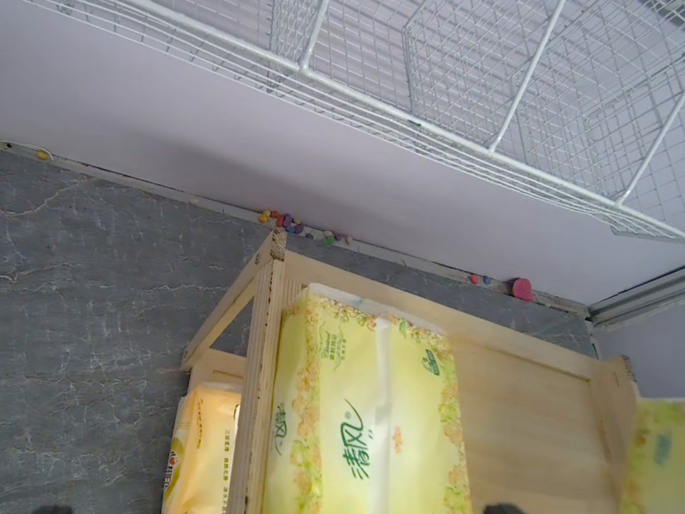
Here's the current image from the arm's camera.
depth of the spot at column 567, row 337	77.5 cm
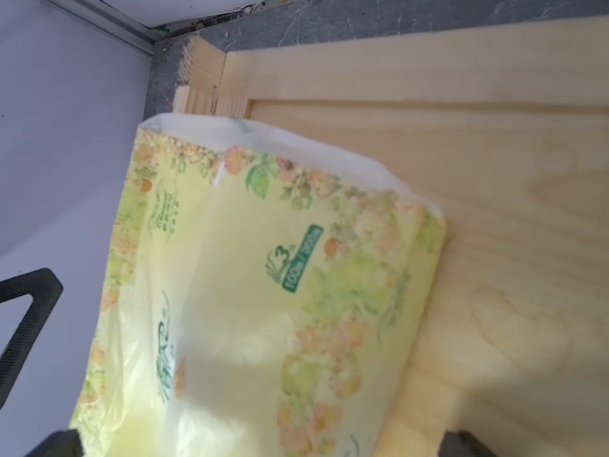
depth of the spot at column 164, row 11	52.3 cm
